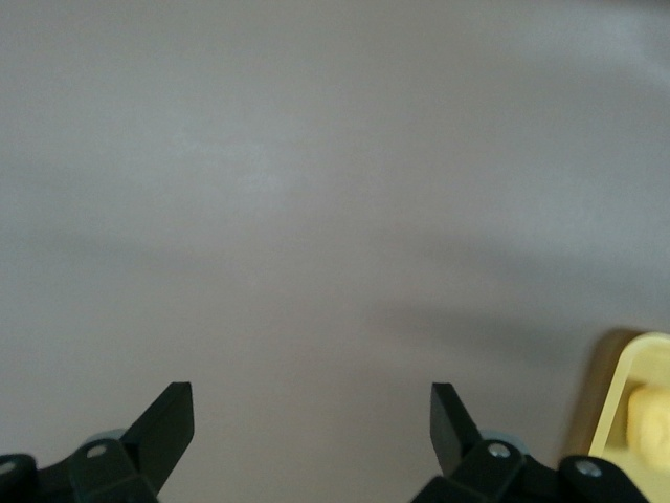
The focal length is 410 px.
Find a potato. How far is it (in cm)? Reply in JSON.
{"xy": [653, 418], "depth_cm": 44.8}
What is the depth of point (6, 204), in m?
0.504
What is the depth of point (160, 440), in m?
0.124
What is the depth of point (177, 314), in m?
0.504
